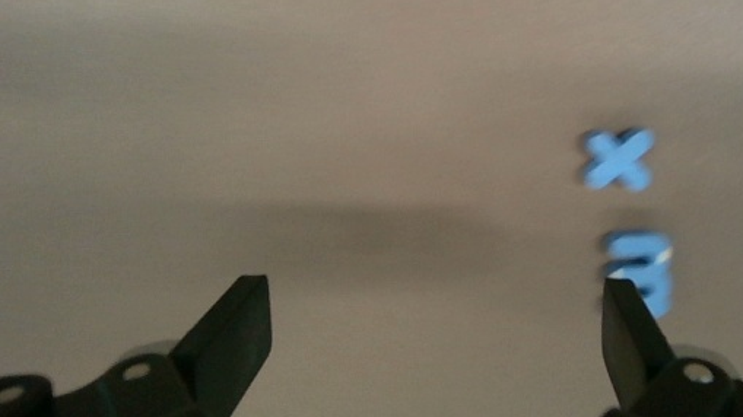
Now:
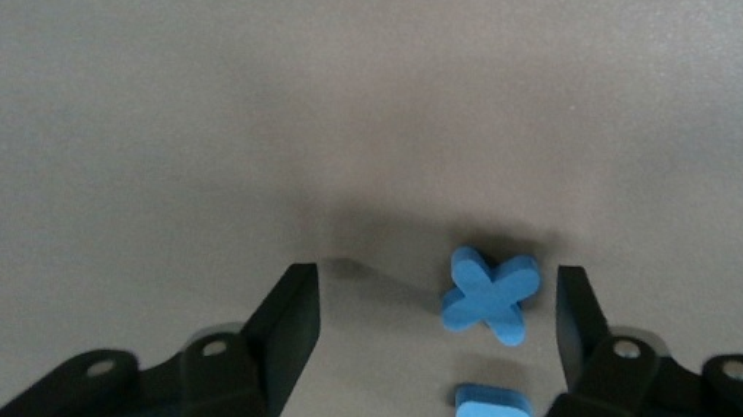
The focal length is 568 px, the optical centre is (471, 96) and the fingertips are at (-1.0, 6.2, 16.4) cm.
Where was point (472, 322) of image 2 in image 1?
[610, 179]
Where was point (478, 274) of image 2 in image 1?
[607, 144]
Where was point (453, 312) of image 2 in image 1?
[595, 175]
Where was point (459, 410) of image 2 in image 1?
[613, 246]
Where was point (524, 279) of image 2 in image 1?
[642, 138]
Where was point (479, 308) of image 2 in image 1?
[611, 169]
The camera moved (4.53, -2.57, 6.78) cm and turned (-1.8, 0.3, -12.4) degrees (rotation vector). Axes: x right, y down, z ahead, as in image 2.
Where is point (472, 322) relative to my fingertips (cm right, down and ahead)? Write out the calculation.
Same point in image 1: (610, 179)
Lens distortion: small
Corrected for the turn = (610, 179) rotated by (1.8, -0.3, 12.4) degrees = (587, 188)
Parallax in y = 188 - 322 = -134 px
Pixels from centre = 188 - 96 = 92 px
Depth = (focal length * move down - pixels from centre * move ahead) / parallax = (568 * (-2.57) - 92 * 6.78) / (-134) = (-1459.76 - 623.76) / (-134) = -2083.52 / (-134) = 15.5 cm
Right of the camera = (x - centre x) * depth / focal length = (472 - 471) * 15.5 / 568 = 0.0 cm
Down from the camera = (y - centre y) * depth / focal length = (322 - 96) * 15.5 / 568 = 6.2 cm
From the fingertips = (right, down, depth) - fingertips = (0.0, 6.2, 15.5) - (-1.0, 6.2, 16.4) = (1.0, 0.0, -0.9) cm
Would the fingertips close on that exact spot? yes
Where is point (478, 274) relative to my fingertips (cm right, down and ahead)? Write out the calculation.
Same point in image 1: (607, 144)
Lens distortion: small
Corrected for the turn = (607, 144) rotated by (1.8, -0.3, 12.4) degrees = (592, 154)
Parallax in y = 154 - 274 = -120 px
Pixels from centre = 154 - 96 = 58 px
Depth = (focal length * move down - pixels from centre * move ahead) / parallax = (568 * (-2.57) - 58 * 6.78) / (-120) = (-1459.76 - 393.24) / (-120) = -1853 / (-120) = 15.4 cm
Right of the camera = (x - centre x) * depth / focal length = (478 - 471) * 15.4 / 568 = 0.2 cm
Down from the camera = (y - centre y) * depth / focal length = (274 - 96) * 15.4 / 568 = 4.8 cm
From the fingertips = (right, down, depth) - fingertips = (0.2, 4.8, 15.4) - (-1.0, 6.2, 16.4) = (1.2, -1.4, -1.0) cm
Would the fingertips close on that exact spot? maybe
